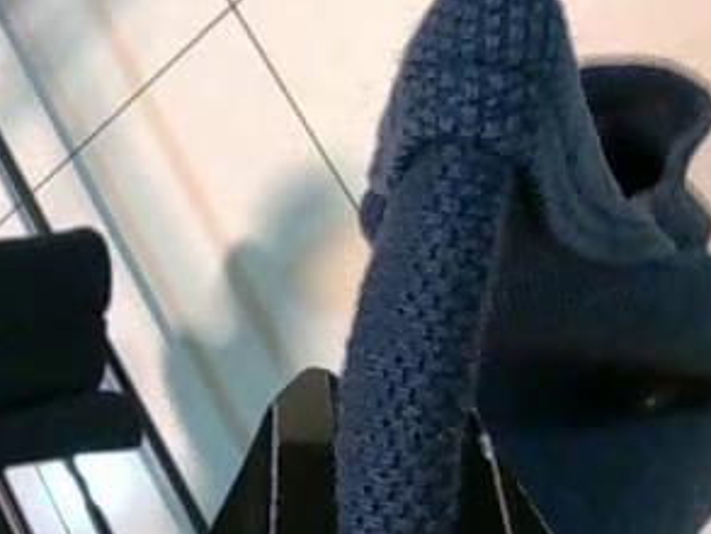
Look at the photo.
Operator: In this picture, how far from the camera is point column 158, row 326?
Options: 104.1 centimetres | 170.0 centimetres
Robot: 104.1 centimetres
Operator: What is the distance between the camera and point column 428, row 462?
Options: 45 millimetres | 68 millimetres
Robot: 68 millimetres
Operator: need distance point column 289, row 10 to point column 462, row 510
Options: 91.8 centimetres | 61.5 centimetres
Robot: 91.8 centimetres
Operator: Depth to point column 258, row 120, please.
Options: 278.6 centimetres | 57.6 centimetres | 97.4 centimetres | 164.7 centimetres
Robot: 97.4 centimetres
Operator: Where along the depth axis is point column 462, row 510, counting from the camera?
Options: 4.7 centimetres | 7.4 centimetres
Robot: 7.4 centimetres
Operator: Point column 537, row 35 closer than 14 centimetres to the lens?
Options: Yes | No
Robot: Yes
